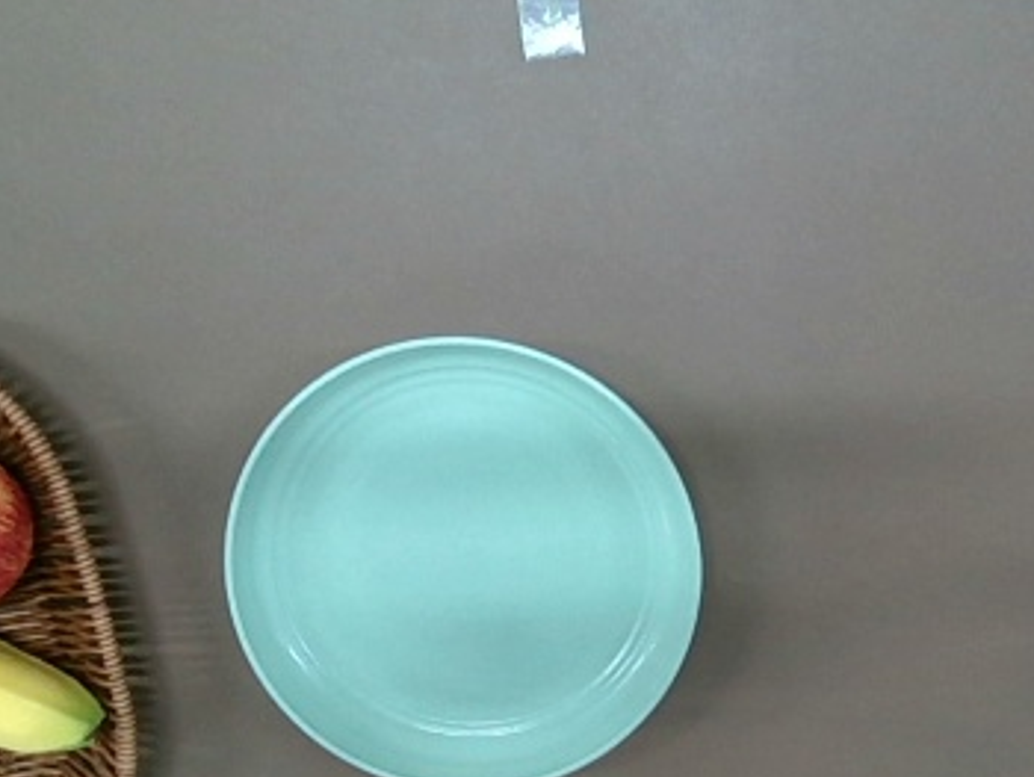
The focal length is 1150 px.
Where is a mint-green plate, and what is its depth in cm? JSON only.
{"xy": [468, 545], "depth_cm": 49.4}
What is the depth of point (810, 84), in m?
0.454
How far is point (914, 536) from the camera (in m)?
0.497
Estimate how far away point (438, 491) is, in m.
0.489
